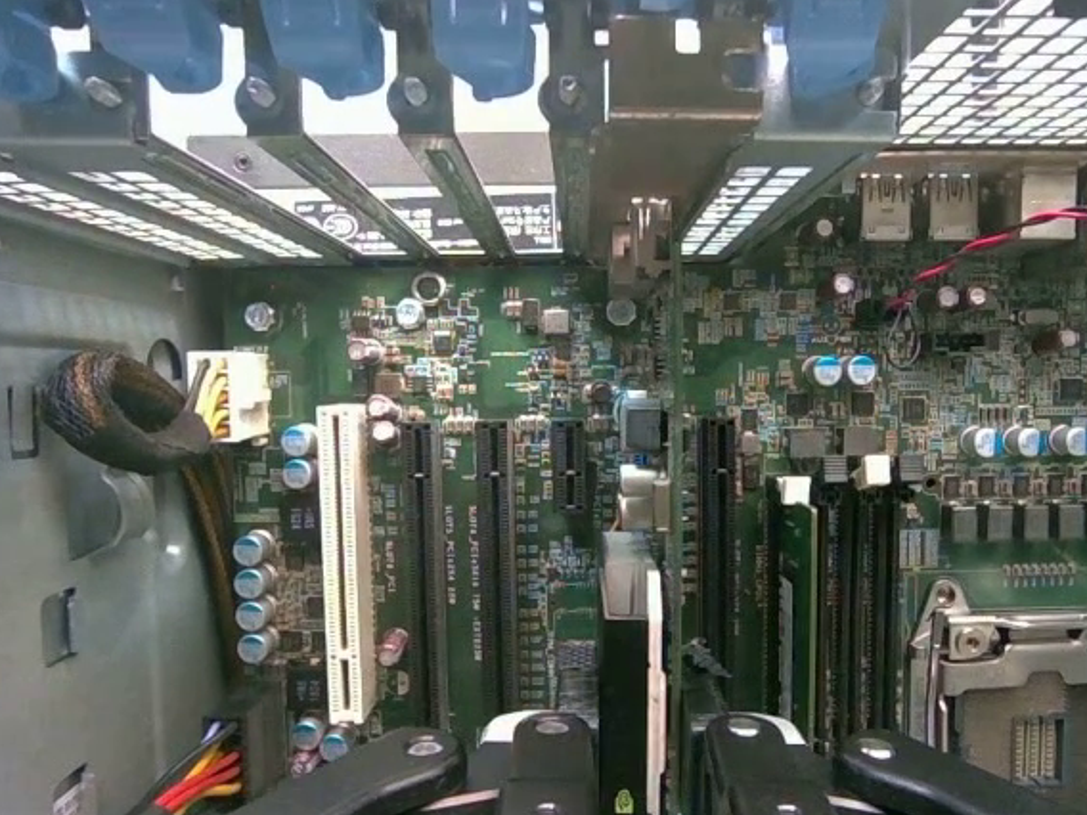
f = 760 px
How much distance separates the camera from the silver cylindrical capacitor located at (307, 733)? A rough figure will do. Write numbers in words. Twenty-one centimetres
